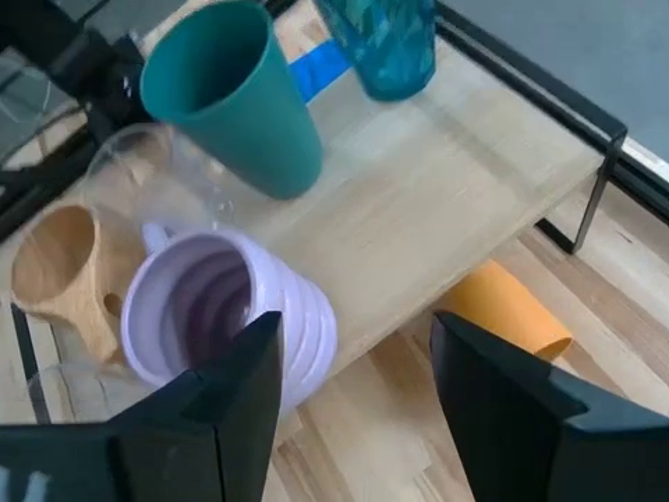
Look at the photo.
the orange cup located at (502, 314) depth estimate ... 34 centimeters
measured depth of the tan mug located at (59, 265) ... 35 centimeters
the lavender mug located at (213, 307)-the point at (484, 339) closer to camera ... the point at (484, 339)
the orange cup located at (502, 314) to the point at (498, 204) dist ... 9 centimeters
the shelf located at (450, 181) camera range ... 31 centimeters
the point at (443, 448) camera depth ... 38 centimeters
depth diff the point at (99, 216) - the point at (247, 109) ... 7 centimeters
